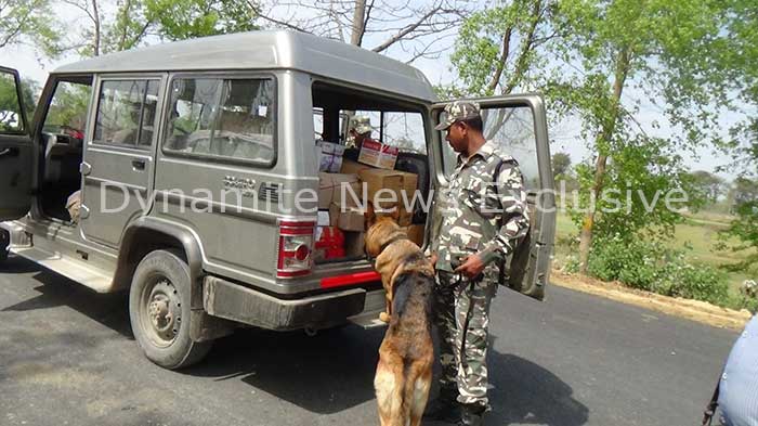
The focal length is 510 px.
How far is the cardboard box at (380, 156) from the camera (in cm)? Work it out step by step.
Edges: (360, 148), (396, 160)
True size ≈ 31.5 cm
Size in the image = √((396 - 360)² + (160 - 148)²) = 38 px
Distance from the camera = focal length · true size / size in the image = 510 · 31.5 / 38 = 422.8 cm
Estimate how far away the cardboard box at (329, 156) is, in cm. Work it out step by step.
Edges: (330, 142), (330, 172)
True size ≈ 23.8 cm
Size in the image = 172 - 142 = 30 px
Distance from the camera = focal length · true size / size in the image = 510 · 23.8 / 30 = 404.6 cm
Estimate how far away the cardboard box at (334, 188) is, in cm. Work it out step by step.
Edges: (319, 190), (361, 190)
True size ≈ 29.8 cm
Size in the image = 361 - 319 = 42 px
Distance from the camera = focal length · true size / size in the image = 510 · 29.8 / 42 = 361.9 cm
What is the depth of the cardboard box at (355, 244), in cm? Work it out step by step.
Edges: (354, 231), (354, 257)
True size ≈ 18.9 cm
Size in the image = 257 - 231 = 26 px
Distance from the camera = focal length · true size / size in the image = 510 · 18.9 / 26 = 370.7 cm
